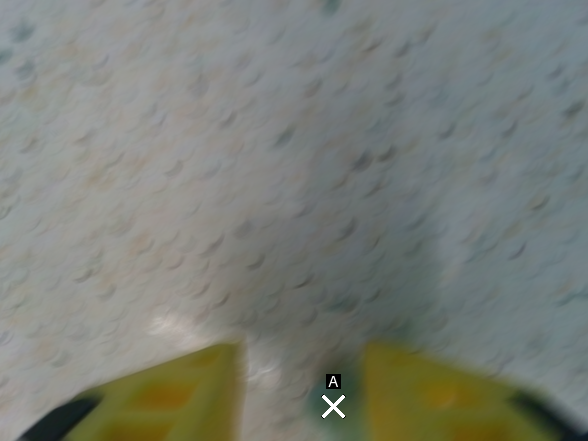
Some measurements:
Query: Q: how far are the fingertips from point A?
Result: 1.6 centimetres
